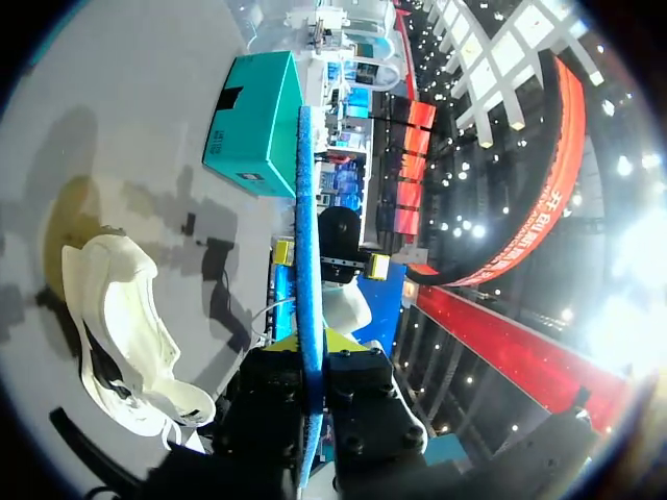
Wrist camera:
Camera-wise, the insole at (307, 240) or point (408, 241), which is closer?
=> the insole at (307, 240)
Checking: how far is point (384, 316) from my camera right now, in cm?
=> roughly 239.5 centimeters
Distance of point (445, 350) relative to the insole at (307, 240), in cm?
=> roughly 677.1 centimeters
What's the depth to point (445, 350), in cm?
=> roughly 516.6 centimeters
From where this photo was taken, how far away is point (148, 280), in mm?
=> roughly 163 millimeters
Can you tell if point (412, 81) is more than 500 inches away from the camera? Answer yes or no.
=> no
